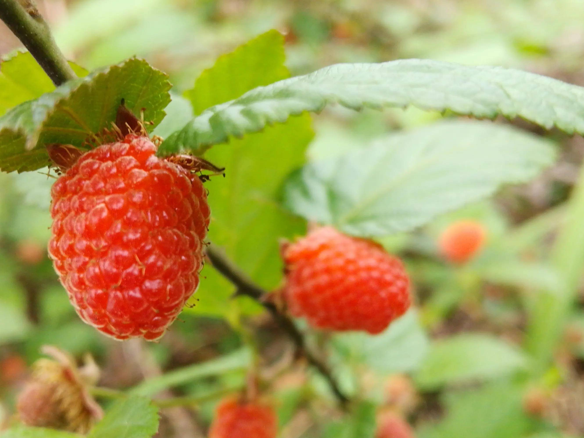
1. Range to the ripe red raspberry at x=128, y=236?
~6.4 cm.
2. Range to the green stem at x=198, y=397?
~9.8 cm.
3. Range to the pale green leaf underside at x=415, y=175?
~9.8 cm.
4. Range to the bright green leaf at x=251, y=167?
~9.0 cm.
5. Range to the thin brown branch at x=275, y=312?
~9.3 cm.
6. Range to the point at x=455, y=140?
~10.3 cm.
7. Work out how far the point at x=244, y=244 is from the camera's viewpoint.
~9.2 cm.
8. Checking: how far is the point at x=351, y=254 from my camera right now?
~9.1 cm.
